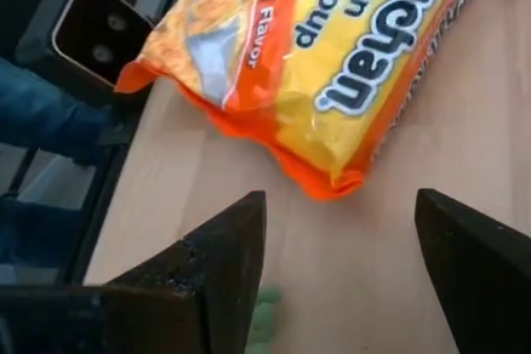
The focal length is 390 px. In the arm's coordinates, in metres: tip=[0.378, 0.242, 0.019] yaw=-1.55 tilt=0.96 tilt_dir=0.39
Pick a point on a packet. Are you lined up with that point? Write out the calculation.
Packet: pixel (293, 40)
Going straight down, the gripper lands at: (363, 222)
Error right in the picture ≈ -0.008 m
Error up in the picture ≈ 0.051 m
Picture right, in the arm's axes = (cos(yaw), sin(yaw)) = (cos(-1.55), sin(-1.55)) = (0.021, -1.000)
Picture up, in the arm's axes = (-sin(yaw), cos(yaw)) = (1.000, 0.021)
Move = error right · picture right + error up · picture up = -0.008 · (0.021, -1.000) + 0.051 · (1.000, 0.021) = (0.051, 0.009) m
New position = tip + move = (0.378, 0.242) + (0.051, 0.009) = (0.429, 0.251) m
Distance to move = √(0.051² + 0.009²) = 0.052 m
Lined up (within 0.02 m)? 0.052 ≥ 0.02, so no
